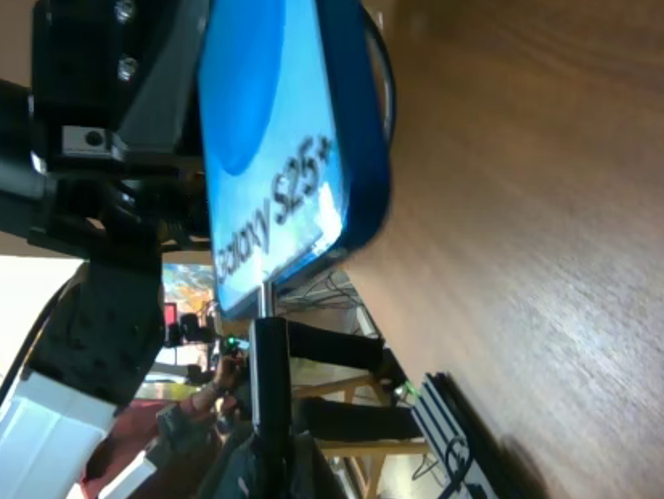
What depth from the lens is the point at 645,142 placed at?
1.197 ft

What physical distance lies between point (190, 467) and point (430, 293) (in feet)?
3.856

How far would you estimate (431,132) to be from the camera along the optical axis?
2.043 feet

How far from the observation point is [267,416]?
89mm

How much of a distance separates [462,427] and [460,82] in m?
0.351

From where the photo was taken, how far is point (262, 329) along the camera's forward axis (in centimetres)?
10.1

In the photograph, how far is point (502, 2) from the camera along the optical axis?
50.6cm

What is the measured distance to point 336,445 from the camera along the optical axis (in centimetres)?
157.0

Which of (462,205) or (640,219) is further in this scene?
(462,205)

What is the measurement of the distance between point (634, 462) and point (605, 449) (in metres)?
0.023

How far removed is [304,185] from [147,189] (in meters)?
0.154

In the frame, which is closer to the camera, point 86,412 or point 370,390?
point 86,412

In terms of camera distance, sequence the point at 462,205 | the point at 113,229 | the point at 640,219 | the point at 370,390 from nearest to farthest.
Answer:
the point at 113,229, the point at 640,219, the point at 462,205, the point at 370,390

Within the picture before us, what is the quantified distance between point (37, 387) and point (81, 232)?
8.0cm

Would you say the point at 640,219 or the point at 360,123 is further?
the point at 640,219

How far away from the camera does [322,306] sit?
235.6 centimetres

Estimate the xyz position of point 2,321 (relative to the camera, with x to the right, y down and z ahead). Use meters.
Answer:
(-1.406, 0.304, 2.088)

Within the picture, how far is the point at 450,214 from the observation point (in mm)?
582

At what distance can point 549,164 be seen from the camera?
17.60 inches

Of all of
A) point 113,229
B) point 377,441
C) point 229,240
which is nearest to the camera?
point 229,240

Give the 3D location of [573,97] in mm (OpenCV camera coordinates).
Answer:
(185, -117, 423)

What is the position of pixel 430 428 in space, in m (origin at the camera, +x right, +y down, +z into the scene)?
(0.103, 0.190, 0.560)

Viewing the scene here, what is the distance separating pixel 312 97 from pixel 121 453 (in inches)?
72.18
